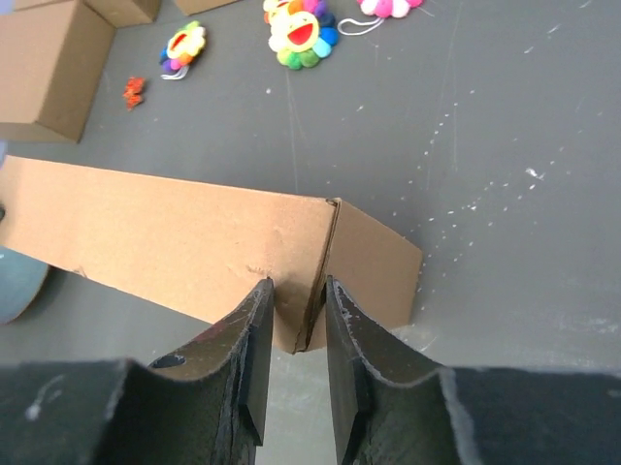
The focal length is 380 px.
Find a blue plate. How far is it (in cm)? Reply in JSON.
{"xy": [22, 273], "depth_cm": 52.1}
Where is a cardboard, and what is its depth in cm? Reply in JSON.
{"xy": [186, 246], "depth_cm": 17.8}
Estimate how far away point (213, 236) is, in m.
0.172
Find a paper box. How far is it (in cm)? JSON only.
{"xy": [121, 14], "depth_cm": 52.7}
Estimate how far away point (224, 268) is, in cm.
16.7
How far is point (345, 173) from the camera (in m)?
0.353
